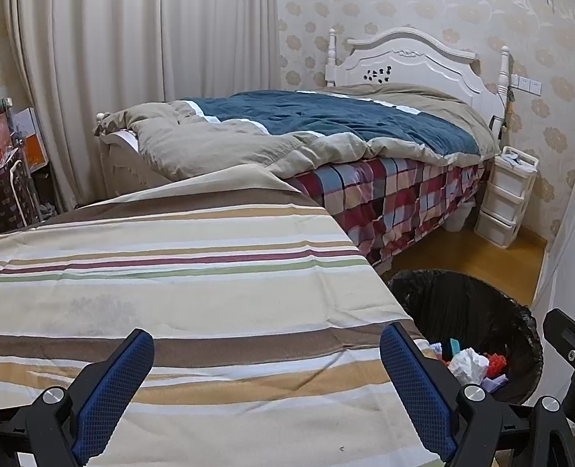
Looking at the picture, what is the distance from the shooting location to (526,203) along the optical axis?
156.7 centimetres

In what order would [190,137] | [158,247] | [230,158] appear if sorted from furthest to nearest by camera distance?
1. [190,137]
2. [230,158]
3. [158,247]

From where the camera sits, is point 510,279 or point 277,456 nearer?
point 277,456

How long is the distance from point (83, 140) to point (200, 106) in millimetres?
1049

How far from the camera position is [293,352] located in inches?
9.49

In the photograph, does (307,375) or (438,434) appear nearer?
(438,434)

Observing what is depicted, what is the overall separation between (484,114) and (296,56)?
1.720 metres

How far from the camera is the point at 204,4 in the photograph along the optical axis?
1.738 metres

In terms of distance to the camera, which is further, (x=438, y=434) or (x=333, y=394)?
(x=333, y=394)

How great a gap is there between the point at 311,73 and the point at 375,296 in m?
2.788

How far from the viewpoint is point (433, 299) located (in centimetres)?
45.8

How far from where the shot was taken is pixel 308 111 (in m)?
1.276

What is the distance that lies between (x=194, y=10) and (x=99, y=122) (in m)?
1.125

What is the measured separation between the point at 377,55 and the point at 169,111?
1867 millimetres

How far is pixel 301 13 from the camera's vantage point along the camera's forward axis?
232.2 cm

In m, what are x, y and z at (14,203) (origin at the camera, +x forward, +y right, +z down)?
(0.813, -1.015, -0.129)

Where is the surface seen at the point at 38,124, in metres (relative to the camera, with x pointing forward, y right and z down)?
(1.315, -1.471, -0.687)

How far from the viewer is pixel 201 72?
2.002 m

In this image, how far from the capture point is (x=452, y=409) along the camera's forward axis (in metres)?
0.065

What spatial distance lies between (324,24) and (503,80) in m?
1.641

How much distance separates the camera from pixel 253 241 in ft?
1.267

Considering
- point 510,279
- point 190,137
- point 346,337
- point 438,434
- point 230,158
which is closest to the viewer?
point 438,434

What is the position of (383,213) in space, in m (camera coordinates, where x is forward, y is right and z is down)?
(0.901, 0.292, -0.063)
